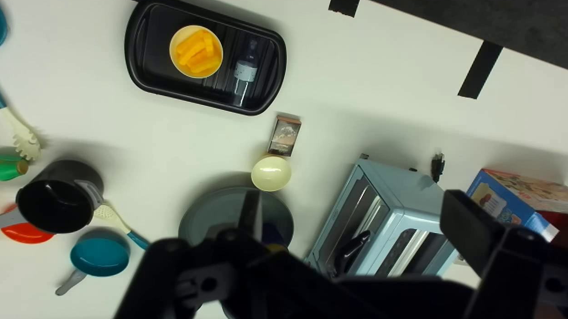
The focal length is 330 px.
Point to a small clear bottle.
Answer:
[245, 73]

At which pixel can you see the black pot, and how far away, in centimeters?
[56, 203], 63.5 centimeters

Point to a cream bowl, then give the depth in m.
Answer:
[271, 173], 0.684 m

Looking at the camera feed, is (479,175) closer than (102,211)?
No

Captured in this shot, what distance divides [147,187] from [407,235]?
0.515 m

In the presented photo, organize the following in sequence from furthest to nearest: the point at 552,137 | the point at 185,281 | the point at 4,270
1. the point at 552,137
2. the point at 4,270
3. the point at 185,281

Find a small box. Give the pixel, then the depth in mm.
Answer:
(285, 136), 658 mm

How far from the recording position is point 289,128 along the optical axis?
65.1cm

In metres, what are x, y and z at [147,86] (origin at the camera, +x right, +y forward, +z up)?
(-0.226, 0.554, 0.121)

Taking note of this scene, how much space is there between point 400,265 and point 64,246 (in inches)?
27.67

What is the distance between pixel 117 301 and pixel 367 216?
0.647 metres

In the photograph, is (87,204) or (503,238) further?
(87,204)

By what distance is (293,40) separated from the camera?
0.582m

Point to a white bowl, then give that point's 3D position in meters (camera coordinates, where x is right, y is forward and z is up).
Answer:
(183, 33), at (-0.159, 0.530, 0.199)

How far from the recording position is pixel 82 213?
62.2 centimetres

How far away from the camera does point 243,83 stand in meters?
0.595

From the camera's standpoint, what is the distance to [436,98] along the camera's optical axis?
690 millimetres

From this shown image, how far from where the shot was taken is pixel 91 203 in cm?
58.0

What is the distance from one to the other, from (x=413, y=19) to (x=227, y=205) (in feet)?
1.686

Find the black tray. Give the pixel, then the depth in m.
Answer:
(148,48), 0.546 m

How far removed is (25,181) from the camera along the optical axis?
0.627m

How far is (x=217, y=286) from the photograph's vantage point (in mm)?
116

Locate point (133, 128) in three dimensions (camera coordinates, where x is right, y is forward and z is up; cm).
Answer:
(-27.5, 61.2, 5.7)
